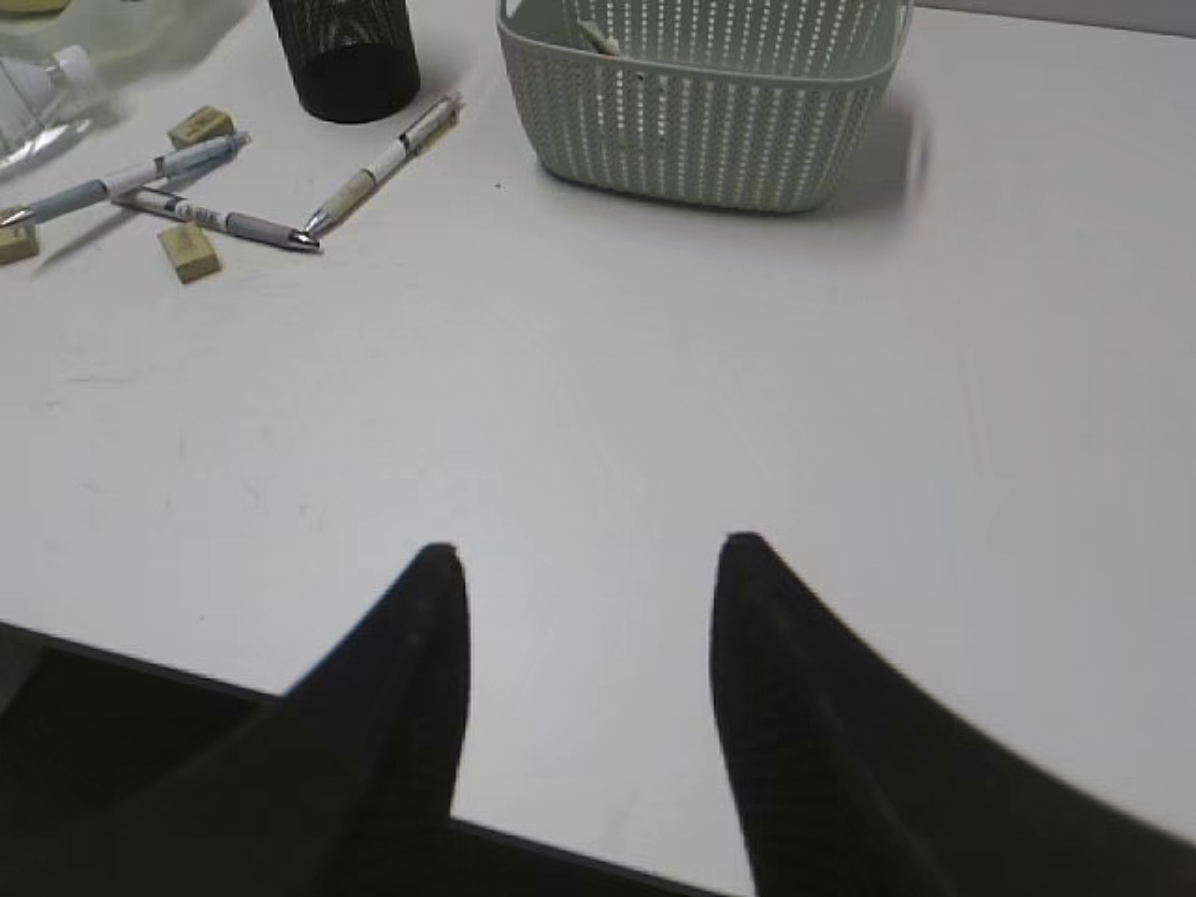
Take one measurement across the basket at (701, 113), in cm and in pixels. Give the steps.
Physical size ~ 18.4 cm
Edges: (518, 107), (875, 107)
Apparent size = 875 - 518 = 357 px
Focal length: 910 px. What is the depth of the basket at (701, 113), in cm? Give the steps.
Depth = focal length * physical size / apparent size = 910 * 18.4 / 357 = 46.9 cm
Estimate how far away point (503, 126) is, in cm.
56.4
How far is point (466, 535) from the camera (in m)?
0.39
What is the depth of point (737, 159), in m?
0.47
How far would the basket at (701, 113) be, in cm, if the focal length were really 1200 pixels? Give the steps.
Depth = focal length * physical size / apparent size = 1200 * 18.4 / 357 = 61.8 cm
